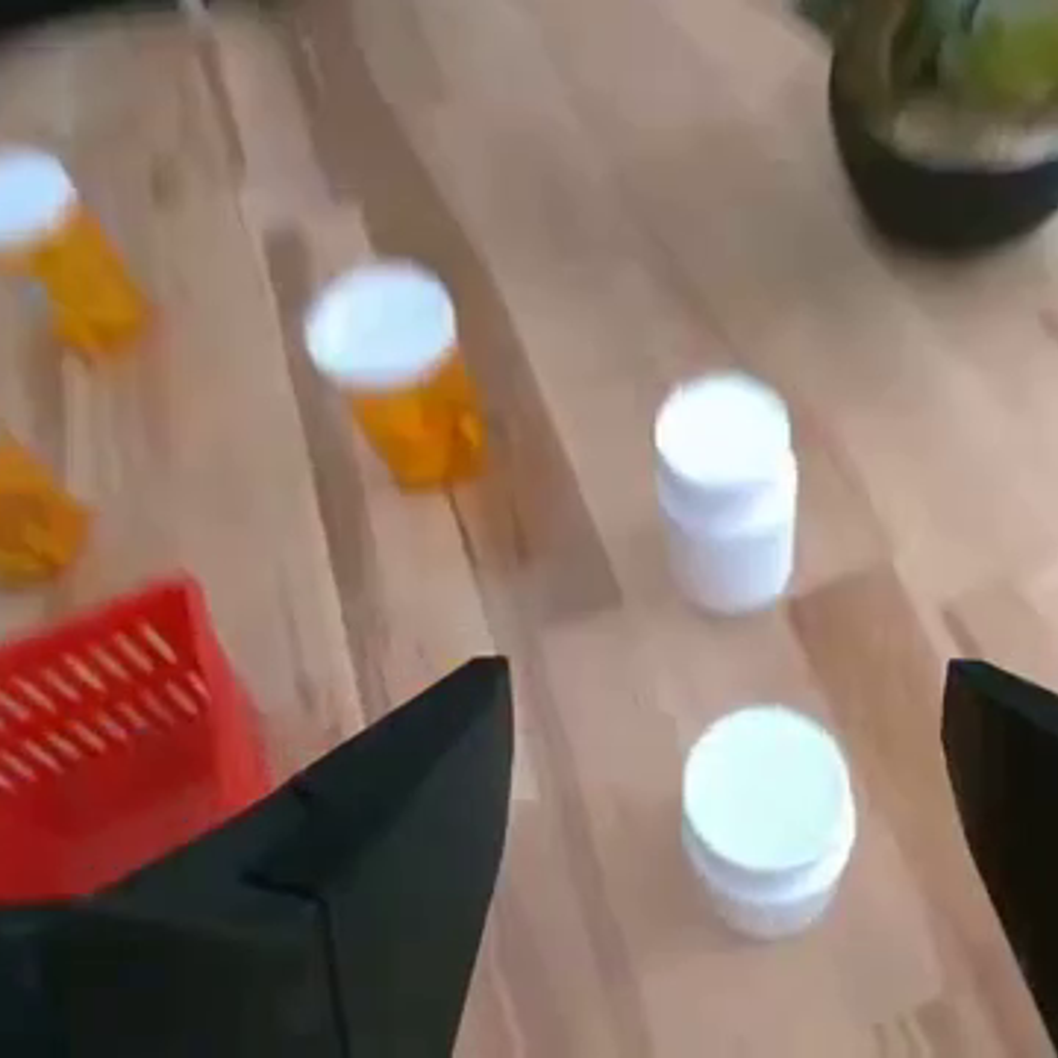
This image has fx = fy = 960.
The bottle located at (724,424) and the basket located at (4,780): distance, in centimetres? Around 23.3 cm
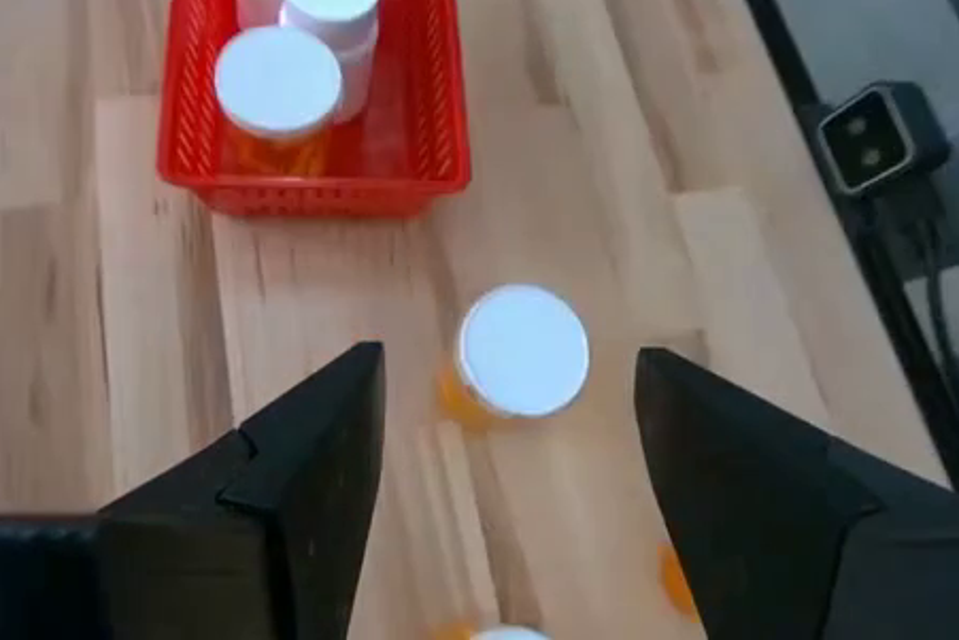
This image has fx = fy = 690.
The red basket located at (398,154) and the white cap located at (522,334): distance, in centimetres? Around 12.4 cm
